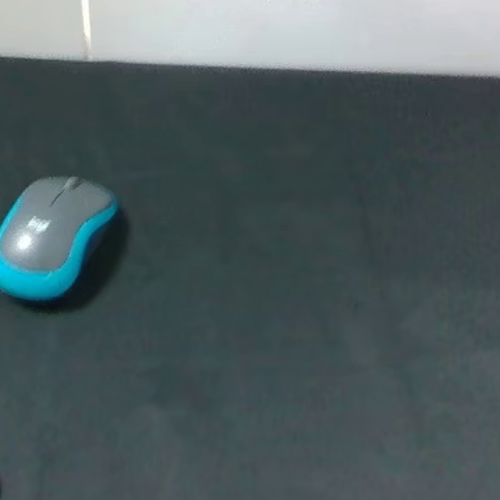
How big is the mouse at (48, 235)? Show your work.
Real size ≈ 8.7 cm
Opposite edges: (12, 295), (83, 179)
Size in the image = sqrt((83 - 12)^2 + (295 - 179)^2) = 136 px
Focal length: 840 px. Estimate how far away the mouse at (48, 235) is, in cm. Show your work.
Distance from the camera = focal length * real size / size in the image = 840 * 8.7 / 136 = 53.7 cm
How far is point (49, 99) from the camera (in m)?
0.63
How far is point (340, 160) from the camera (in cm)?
58.7
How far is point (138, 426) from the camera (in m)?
0.45
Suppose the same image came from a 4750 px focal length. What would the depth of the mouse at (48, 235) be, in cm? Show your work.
Distance from the camera = focal length * real size / size in the image = 4750 * 8.7 / 136 = 303.9 cm
